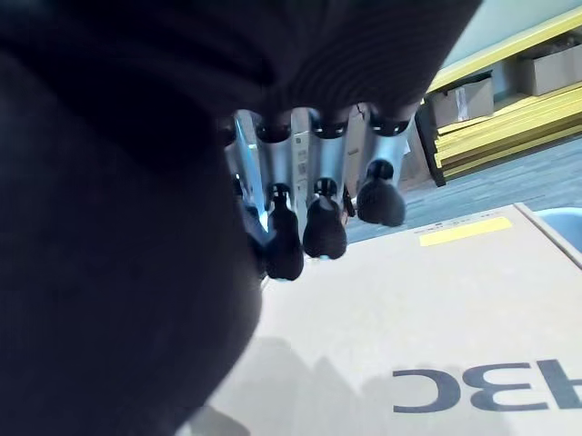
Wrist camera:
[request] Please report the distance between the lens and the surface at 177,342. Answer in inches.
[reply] about 2.5 inches
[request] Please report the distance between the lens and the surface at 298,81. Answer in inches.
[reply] about 2.8 inches
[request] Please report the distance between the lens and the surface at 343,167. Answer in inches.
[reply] about 4.1 inches
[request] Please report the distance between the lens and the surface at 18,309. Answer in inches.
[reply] about 2.0 inches
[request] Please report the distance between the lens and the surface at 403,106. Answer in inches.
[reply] about 3.3 inches
